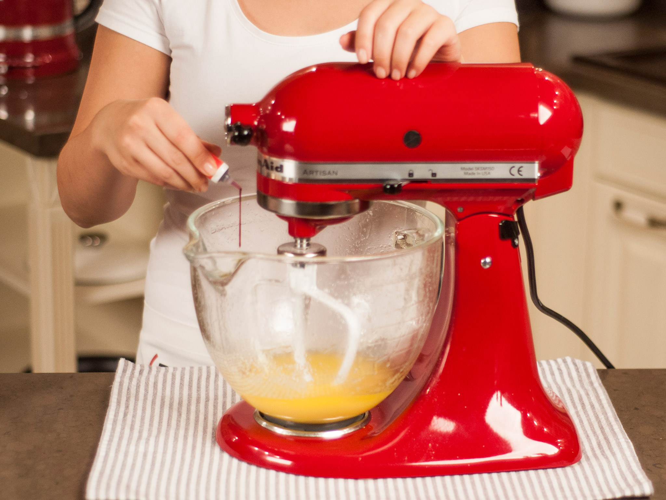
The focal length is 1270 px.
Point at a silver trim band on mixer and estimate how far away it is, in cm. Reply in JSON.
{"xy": [399, 172], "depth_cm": 111.0}
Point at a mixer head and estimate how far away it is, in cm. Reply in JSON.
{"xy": [407, 140], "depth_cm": 109.8}
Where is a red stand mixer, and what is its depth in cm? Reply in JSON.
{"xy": [483, 193], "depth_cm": 114.0}
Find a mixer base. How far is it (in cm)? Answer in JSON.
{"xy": [443, 392], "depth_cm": 118.1}
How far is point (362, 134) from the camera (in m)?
1.094
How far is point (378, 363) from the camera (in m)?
1.135
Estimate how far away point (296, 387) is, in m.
1.128
